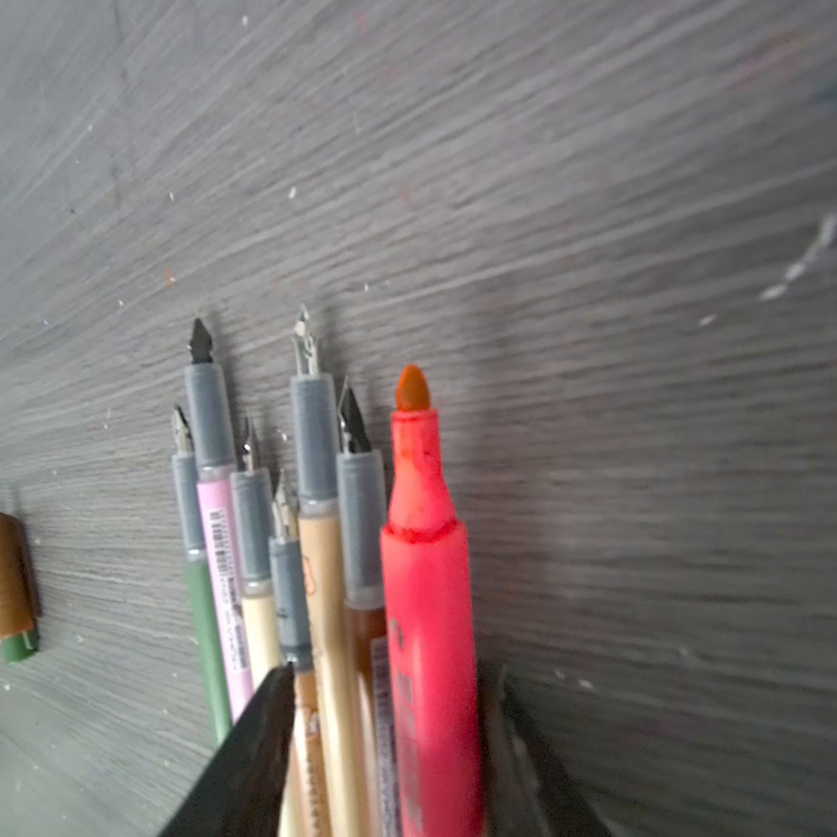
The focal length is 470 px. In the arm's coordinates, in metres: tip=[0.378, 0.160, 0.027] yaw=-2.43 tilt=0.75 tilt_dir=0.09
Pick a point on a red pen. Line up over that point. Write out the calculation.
Red pen: pixel (427, 585)
Spot straight below the gripper: (396, 682)
Gap right in the image ≈ 0.015 m
Gap up in the image ≈ 0.027 m
Image right, in the arm's axes = (cos(yaw), sin(yaw)) = (cos(-2.43), sin(-2.43)) = (-0.757, -0.653)
Image up, in the arm's axes = (-sin(yaw), cos(yaw)) = (0.653, -0.757)
Move = gap right × image right + gap up × image up = 0.015 × (-0.757, -0.653) + 0.027 × (0.653, -0.757) = (0.006, -0.030) m
Target = tip + move = (0.378, 0.160) + (0.006, -0.030) = (0.384, 0.130) m
Length of the move = √(0.006² + (-0.030)²) = 0.031 m
Lined up to begin with (within 0.02 m)? 0.031 ≥ 0.02, so no
